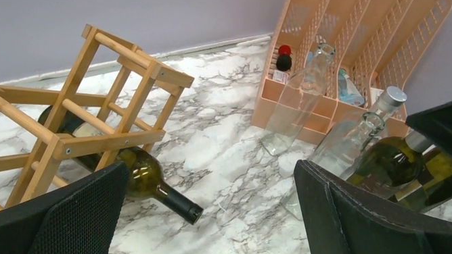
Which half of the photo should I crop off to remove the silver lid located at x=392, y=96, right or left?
right

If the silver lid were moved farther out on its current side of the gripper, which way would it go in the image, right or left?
right

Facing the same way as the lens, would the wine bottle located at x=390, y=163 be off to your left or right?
right

